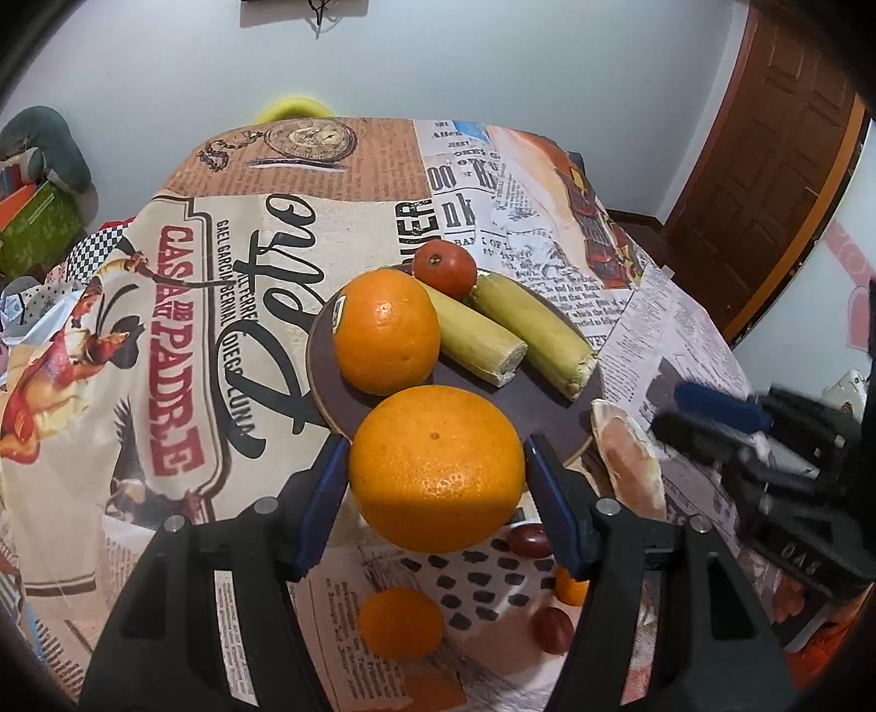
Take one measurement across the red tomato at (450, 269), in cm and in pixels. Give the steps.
Real size ≈ 5.0 cm
Endpoints: (416, 250), (475, 283)
Apparent size = √((475 − 416)² + (283 − 250)²) = 68 px
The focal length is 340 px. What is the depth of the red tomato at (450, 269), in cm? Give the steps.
Distance = focal length × real size ÷ apparent size = 340 × 5.0 ÷ 68 = 25.0 cm
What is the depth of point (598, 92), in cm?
103.6
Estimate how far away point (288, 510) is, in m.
0.072
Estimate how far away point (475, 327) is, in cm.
20.3
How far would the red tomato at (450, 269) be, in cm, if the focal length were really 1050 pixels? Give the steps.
Distance = focal length × real size ÷ apparent size = 1050 × 5.0 ÷ 68 = 77.2 cm
